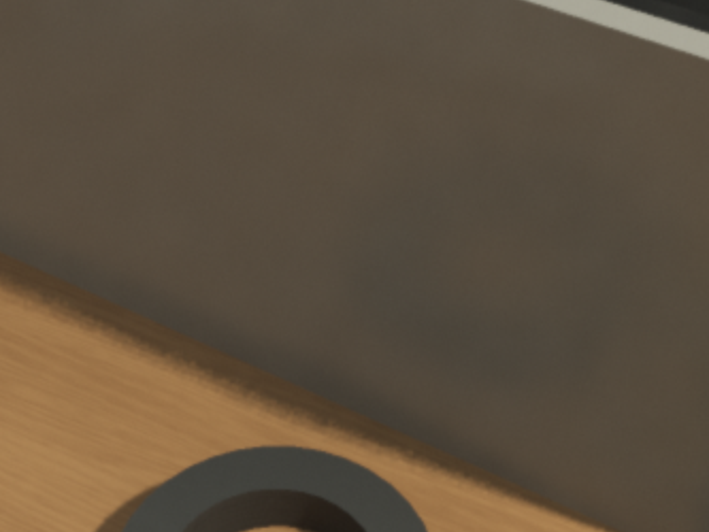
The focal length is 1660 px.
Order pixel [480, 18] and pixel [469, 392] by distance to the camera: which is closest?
pixel [480, 18]
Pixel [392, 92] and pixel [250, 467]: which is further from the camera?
pixel [250, 467]
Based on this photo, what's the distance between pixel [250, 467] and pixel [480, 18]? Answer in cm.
20.1 cm
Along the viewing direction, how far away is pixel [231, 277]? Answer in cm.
63.6 cm
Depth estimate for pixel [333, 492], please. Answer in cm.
59.6 cm
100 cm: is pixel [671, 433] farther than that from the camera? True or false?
false
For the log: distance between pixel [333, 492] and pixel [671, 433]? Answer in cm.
12.1 cm
